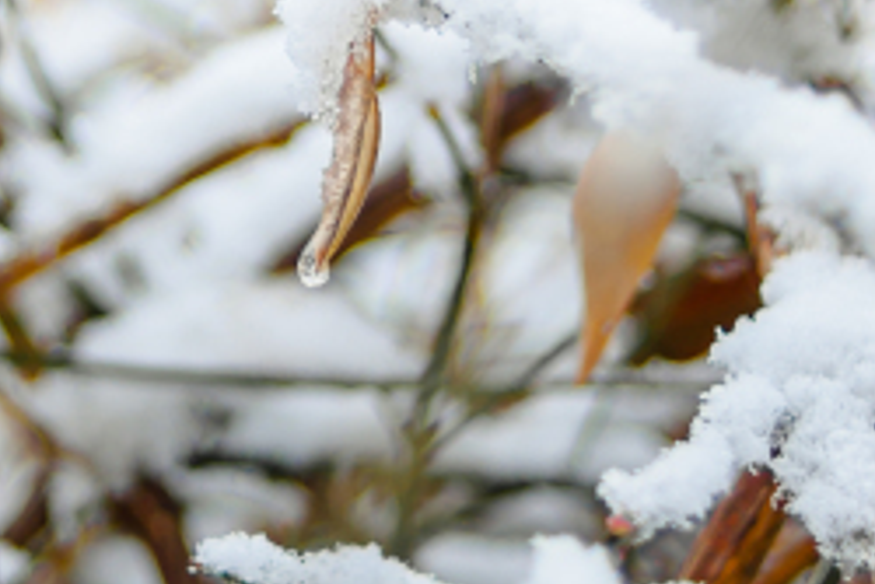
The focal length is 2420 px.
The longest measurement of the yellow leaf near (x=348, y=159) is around 38 mm.
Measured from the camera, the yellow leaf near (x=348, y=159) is 358 mm away.
